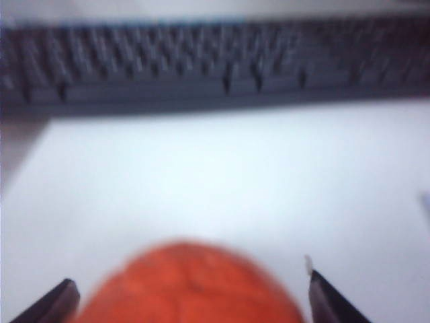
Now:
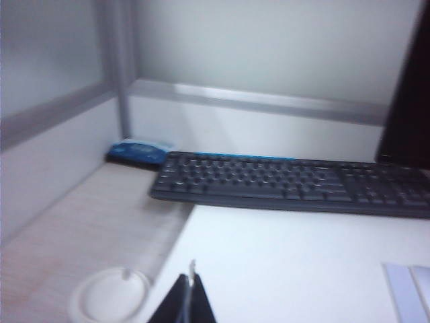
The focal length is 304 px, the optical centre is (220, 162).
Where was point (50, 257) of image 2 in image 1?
out of view
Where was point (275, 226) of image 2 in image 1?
[212, 149]
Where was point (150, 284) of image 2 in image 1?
out of view
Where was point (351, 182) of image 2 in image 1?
[343, 48]
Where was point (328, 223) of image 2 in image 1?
[309, 129]
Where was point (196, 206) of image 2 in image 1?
[55, 128]
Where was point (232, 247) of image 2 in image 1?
[122, 213]
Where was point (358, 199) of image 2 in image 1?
[360, 78]
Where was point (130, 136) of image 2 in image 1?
out of view
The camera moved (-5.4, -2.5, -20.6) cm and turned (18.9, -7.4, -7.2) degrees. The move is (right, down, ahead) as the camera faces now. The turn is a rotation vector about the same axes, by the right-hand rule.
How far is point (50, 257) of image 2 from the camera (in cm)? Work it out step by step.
Match in image 1: out of view, so can't triangulate
Estimated depth ≈ 41.0 cm
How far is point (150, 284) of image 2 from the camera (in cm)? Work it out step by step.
Match in image 1: out of view, so can't triangulate
Estimated depth ≈ 38.1 cm
